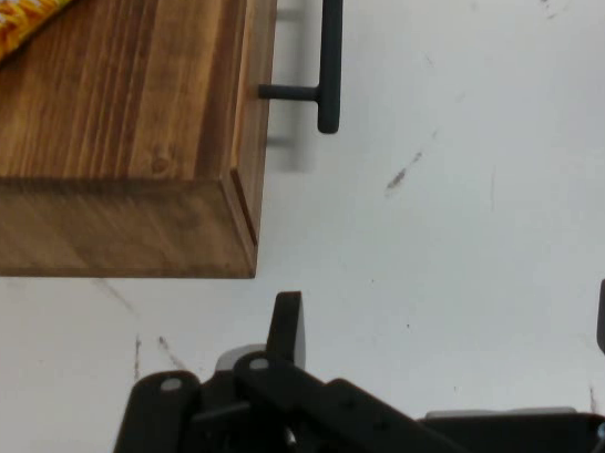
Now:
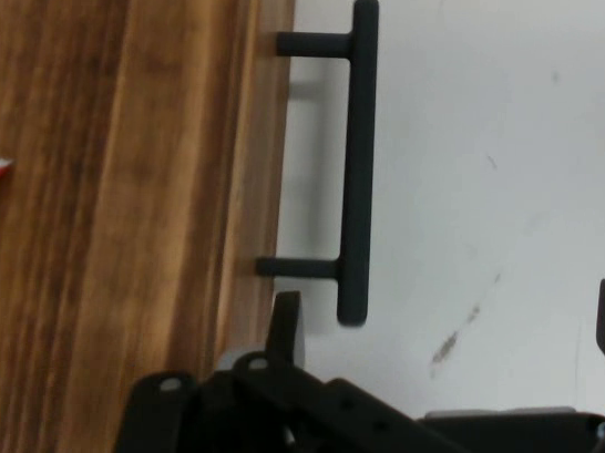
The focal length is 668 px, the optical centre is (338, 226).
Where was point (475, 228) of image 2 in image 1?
[418, 102]
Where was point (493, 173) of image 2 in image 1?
[430, 67]
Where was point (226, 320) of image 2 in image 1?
[246, 79]
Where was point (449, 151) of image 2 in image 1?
[397, 53]
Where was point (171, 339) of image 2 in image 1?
[210, 78]
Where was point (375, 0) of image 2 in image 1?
out of view
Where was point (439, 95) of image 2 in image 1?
[389, 18]
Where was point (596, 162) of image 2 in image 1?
[504, 59]
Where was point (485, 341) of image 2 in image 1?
[426, 174]
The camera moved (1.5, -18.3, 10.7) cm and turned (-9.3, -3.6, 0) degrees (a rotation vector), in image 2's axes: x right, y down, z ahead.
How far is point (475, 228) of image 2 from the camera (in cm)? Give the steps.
Same point in image 1: (418, 102)
Lens distortion: small
Corrected for the turn = (418, 102) rotated by (9.3, 3.6, 0) degrees = (466, -17)
Disparity in y = -17 - 228 = -245 px
Pixels from centre = -17 - 226 = -243 px
Depth = (focal length * move down - pixels from centre * move ahead) / disparity = (668 * (-18.3) - (-243) * 10.7) / (-245) = (-12224.4 - (-2600.1)) / (-245) = -9624.3 / (-245) = 39.3 cm
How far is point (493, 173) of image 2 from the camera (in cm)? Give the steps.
Same point in image 1: (430, 67)
Lens distortion: small
Corrected for the turn = (430, 67) rotated by (9.3, 3.6, 0) degrees = (480, -56)
Disparity in y = -56 - 173 = -229 px
Pixels from centre = -56 - 226 = -282 px
Depth = (focal length * move down - pixels from centre * move ahead) / disparity = (668 * (-18.3) - (-282) * 10.7) / (-229) = (-12224.4 - (-3017.4)) / (-229) = -9207 / (-229) = 40.2 cm
